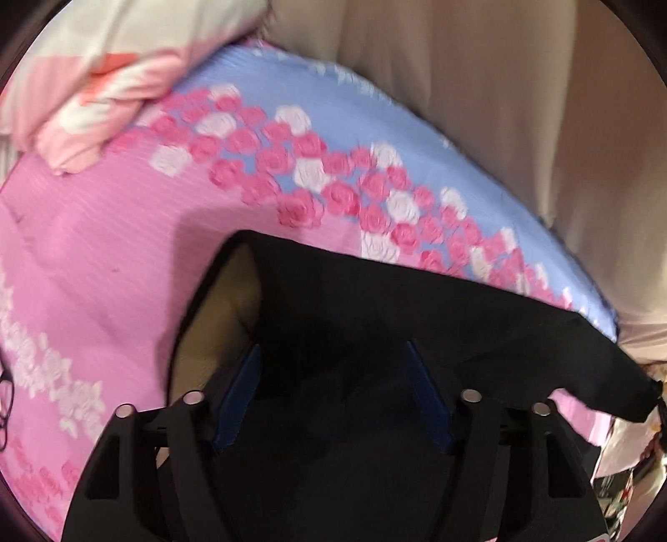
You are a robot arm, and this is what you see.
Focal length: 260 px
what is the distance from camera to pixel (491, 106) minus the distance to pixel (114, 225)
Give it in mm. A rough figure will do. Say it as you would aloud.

Fifty-three millimetres.

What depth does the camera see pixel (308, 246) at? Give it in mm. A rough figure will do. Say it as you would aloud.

One hundred eighty-four millimetres.

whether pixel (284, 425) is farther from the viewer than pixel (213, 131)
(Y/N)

N.

